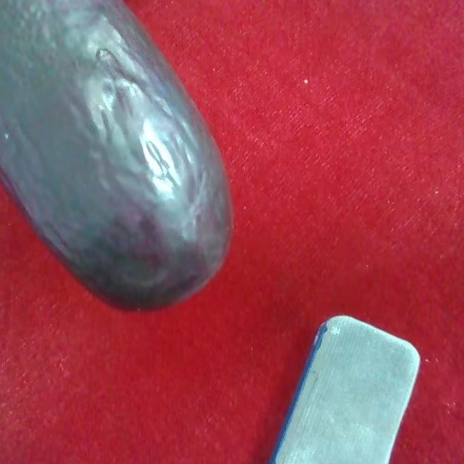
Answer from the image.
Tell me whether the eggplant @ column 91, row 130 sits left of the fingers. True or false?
True.
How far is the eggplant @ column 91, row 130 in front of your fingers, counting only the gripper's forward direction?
Approx. 0.021 m.
